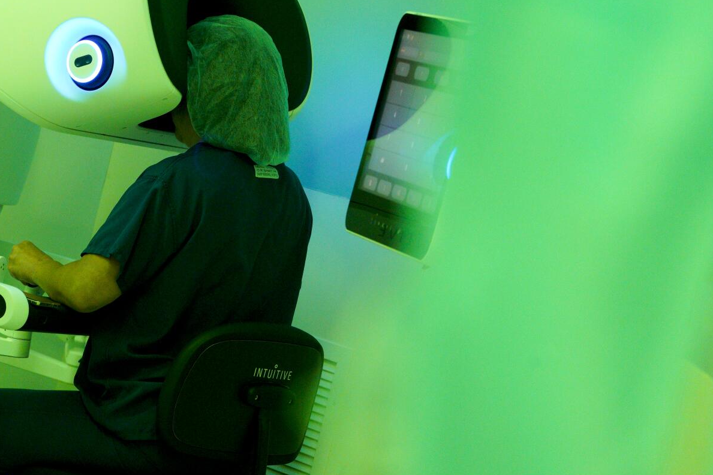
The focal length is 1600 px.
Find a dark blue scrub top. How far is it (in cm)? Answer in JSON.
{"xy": [188, 272], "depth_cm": 289.7}
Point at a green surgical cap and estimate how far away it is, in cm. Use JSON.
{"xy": [237, 89], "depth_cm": 294.8}
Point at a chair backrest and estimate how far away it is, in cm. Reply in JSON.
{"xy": [241, 391], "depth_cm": 277.8}
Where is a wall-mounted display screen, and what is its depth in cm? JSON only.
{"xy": [411, 135], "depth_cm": 302.5}
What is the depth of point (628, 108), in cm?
204.3
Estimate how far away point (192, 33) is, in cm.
301.1
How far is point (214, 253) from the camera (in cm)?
291.1
